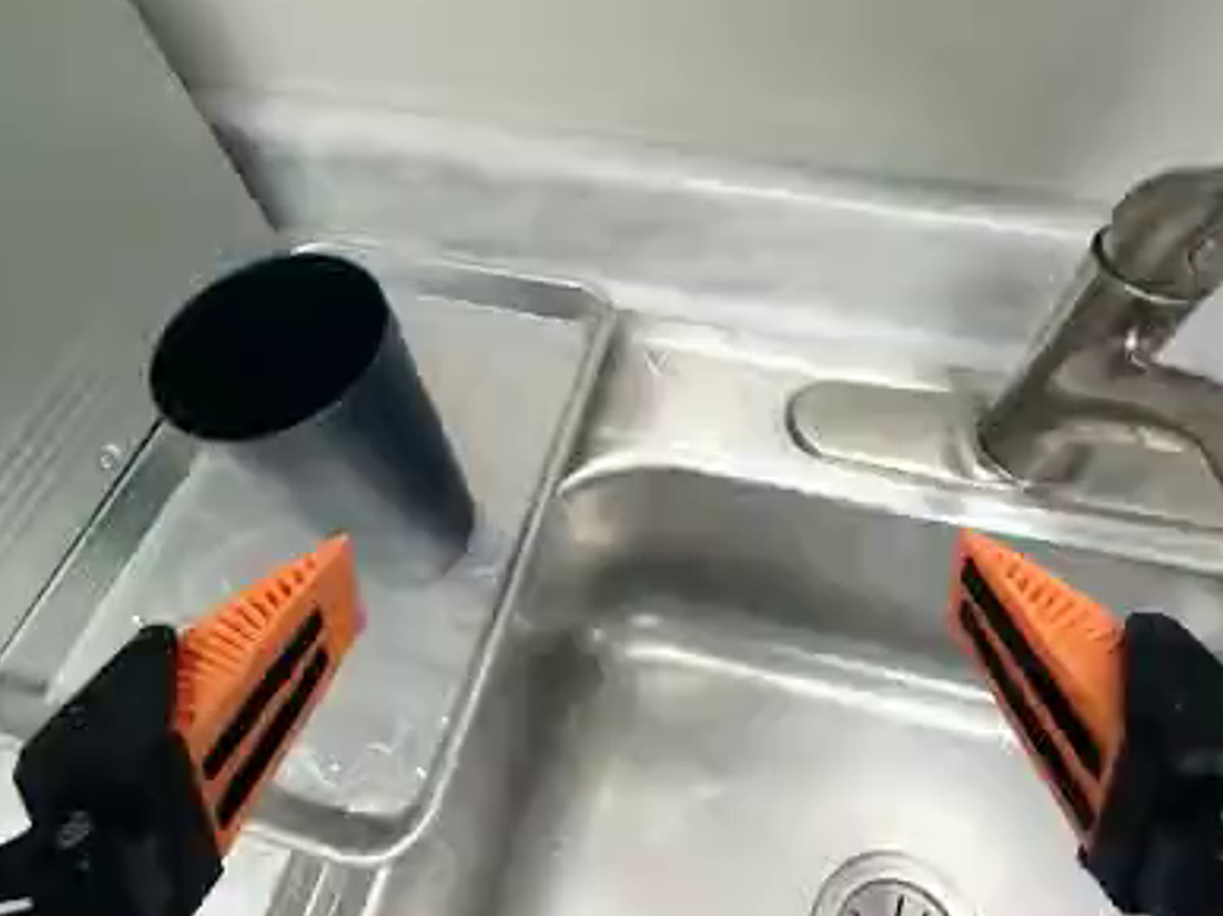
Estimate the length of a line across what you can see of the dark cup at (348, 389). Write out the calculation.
Physical size ≈ 7.5 cm
Opposite edges: (283, 485), (397, 318)
Apparent size = sqrt((397 - 283)^2 + (485 - 318)^2) = 202 px
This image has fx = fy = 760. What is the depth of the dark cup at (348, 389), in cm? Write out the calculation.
Distance = focal length * physical size / apparent size = 760 * 7.5 / 202 = 28.2 cm
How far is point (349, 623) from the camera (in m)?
0.181
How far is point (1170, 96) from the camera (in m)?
0.354
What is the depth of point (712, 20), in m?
0.378
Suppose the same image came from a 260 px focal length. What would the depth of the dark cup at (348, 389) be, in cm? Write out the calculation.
Distance = focal length * physical size / apparent size = 260 * 7.5 / 202 = 9.7 cm
